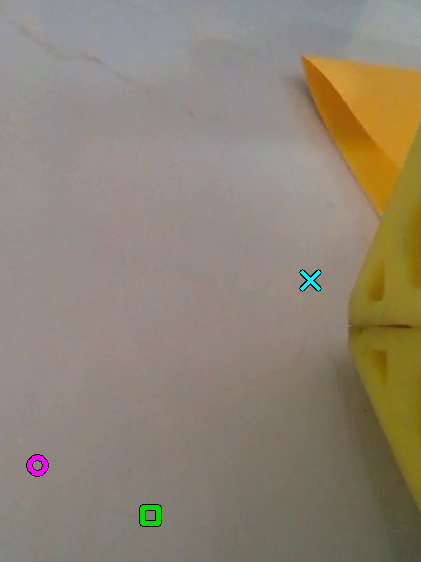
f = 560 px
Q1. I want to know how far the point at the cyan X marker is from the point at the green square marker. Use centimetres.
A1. 5.5

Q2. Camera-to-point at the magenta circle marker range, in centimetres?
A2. 7.1

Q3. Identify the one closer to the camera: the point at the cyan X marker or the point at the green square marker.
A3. point at the green square marker

